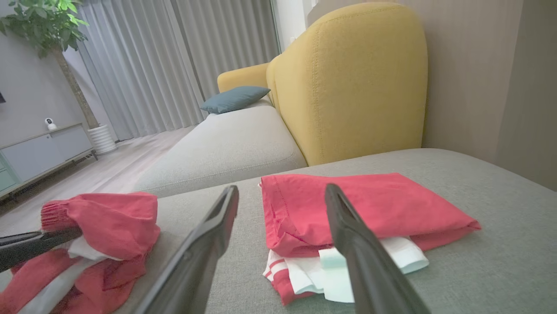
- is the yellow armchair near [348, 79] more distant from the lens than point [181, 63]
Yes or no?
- no
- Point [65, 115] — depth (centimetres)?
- ~268.9 cm
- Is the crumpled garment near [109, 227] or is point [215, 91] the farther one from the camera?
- point [215, 91]
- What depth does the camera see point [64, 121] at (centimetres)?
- ~266.4 cm
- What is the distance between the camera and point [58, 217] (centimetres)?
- ~21.0 cm
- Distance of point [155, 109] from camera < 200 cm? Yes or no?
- no
